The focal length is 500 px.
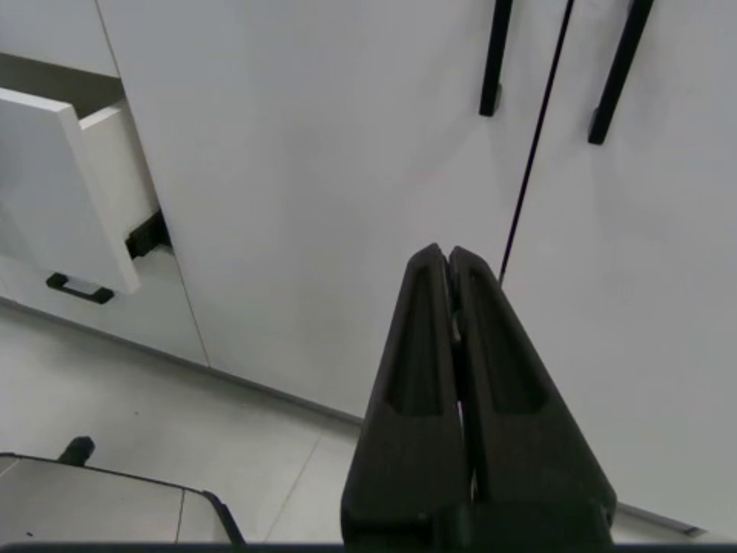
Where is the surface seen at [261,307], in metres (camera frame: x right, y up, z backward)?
(-0.134, -0.040, -0.644)

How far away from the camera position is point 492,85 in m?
0.34

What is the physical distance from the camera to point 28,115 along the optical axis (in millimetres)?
473

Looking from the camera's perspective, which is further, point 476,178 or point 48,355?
point 48,355

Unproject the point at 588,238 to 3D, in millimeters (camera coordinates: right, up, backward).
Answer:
(189, 32, -413)

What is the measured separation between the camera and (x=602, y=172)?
37.3cm

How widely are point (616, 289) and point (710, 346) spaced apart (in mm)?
107

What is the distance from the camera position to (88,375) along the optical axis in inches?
35.25

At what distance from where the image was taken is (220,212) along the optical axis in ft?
1.85

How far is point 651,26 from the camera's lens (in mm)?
302

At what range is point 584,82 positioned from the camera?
1.110ft

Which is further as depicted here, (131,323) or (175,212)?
(131,323)

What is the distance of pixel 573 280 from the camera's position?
0.45m

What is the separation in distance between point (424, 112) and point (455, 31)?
6.7cm

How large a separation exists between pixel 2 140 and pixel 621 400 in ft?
2.24

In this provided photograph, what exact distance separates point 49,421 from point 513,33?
2.901ft

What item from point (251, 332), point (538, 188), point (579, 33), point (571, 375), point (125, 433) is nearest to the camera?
point (579, 33)

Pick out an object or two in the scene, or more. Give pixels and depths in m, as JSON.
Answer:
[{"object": "white cabinet doors", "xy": [386, 139], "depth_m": 0.427}]
